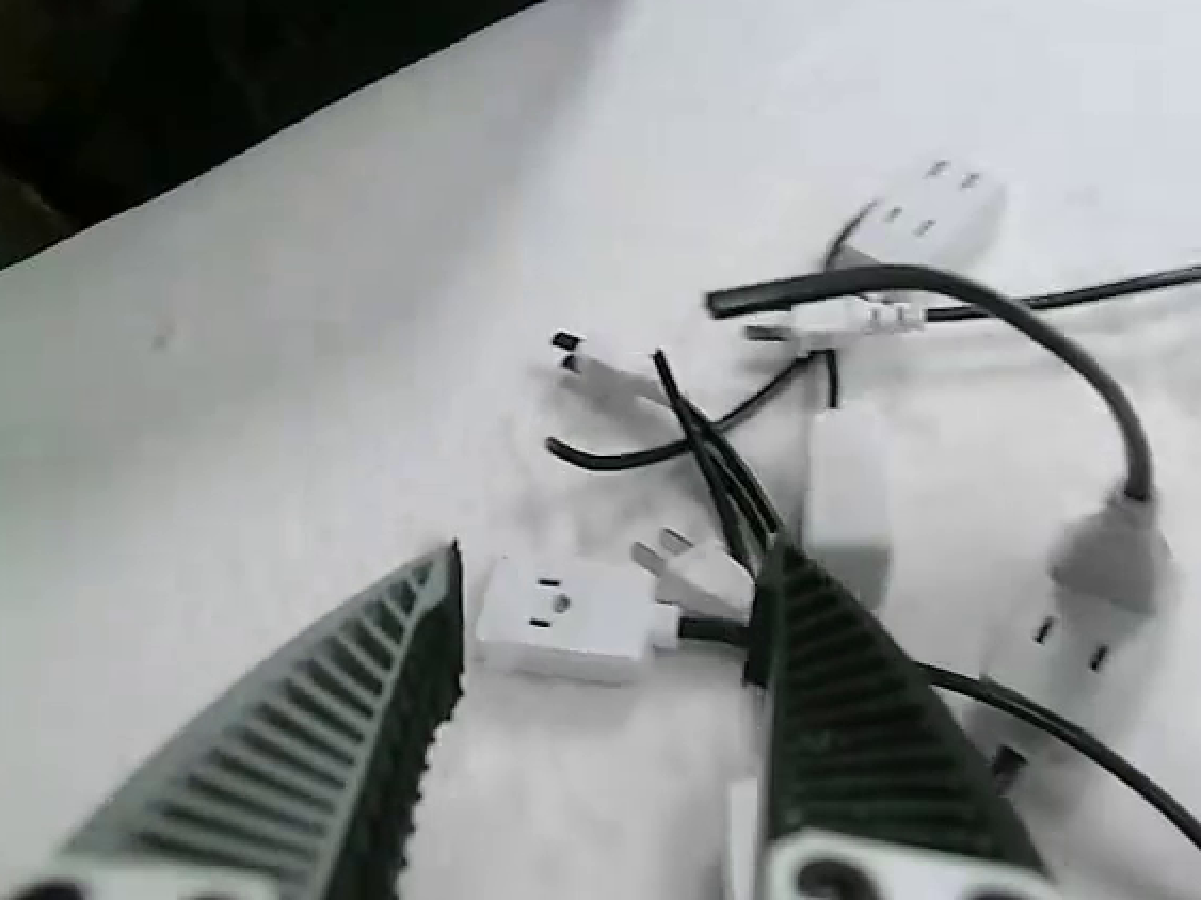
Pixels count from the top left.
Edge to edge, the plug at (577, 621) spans 1.2 inches.
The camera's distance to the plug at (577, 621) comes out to 10.4 inches.
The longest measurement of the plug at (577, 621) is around 2.2 inches.
